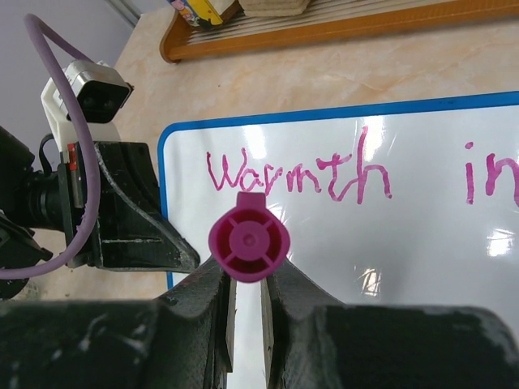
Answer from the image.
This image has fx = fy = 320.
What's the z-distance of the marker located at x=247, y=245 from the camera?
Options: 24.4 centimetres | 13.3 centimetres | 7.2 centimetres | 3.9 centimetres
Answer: 7.2 centimetres
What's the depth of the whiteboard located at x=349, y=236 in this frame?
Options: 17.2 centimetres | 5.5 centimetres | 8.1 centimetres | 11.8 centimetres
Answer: 17.2 centimetres
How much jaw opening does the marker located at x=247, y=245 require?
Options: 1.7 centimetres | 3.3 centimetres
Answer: 1.7 centimetres
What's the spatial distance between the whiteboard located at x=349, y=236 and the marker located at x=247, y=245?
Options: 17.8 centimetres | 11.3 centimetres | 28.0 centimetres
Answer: 11.3 centimetres
